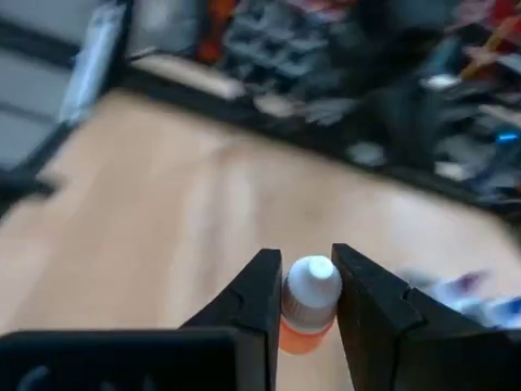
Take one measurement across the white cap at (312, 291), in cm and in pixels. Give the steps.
True size ≈ 2.0 cm
Edges: (312, 256), (312, 331)
Size in pixels = 331 - 256 = 75 px
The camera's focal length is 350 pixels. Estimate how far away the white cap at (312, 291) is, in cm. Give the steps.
Distance from the camera = focal length · true size / size in pixels = 350 · 2.0 / 75 = 9.3 cm
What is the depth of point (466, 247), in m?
0.53
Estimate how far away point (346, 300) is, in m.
0.09
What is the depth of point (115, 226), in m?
0.31
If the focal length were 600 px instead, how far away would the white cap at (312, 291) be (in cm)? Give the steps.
Distance from the camera = focal length · true size / size in pixels = 600 · 2.0 / 75 = 16.0 cm
